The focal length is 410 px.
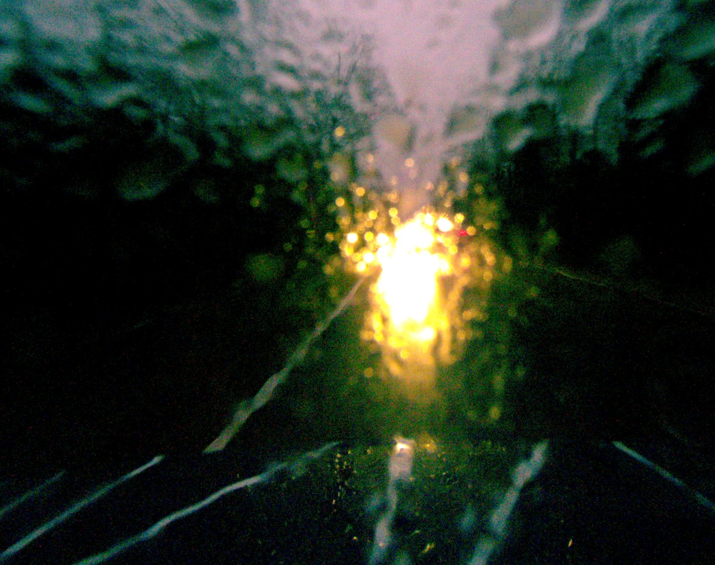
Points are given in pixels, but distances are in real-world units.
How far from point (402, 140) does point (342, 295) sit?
29089 mm

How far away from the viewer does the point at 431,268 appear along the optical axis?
16.6 metres

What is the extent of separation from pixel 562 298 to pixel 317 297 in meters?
6.18

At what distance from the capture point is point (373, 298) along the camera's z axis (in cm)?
1034

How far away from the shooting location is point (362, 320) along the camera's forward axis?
7888mm

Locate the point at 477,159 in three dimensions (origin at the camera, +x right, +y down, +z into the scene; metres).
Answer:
(20.68, -21.08, 67.57)

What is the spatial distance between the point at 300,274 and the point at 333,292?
19.2 ft

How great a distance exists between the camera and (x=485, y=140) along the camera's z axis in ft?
183

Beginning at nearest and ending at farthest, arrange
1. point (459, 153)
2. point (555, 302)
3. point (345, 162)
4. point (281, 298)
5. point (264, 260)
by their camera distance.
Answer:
point (555, 302) < point (281, 298) < point (264, 260) < point (345, 162) < point (459, 153)

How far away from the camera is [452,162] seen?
58.5 metres

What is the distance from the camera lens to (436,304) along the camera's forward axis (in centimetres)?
922

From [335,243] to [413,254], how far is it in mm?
24986

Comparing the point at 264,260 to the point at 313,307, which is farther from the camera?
the point at 264,260

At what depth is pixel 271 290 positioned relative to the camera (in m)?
13.2

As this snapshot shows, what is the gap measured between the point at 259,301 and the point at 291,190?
24.6 metres

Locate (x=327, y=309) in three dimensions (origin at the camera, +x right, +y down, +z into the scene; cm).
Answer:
(-64, 58, 935)

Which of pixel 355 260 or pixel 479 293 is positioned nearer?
pixel 479 293

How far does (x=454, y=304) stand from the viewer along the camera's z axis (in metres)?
9.02

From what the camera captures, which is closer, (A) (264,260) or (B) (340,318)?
(B) (340,318)

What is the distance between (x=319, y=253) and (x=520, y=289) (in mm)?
33096

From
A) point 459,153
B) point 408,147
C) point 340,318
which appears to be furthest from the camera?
point 459,153

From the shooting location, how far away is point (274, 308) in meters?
10.1

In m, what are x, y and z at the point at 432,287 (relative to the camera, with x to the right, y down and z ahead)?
(2.17, 0.13, 11.84)
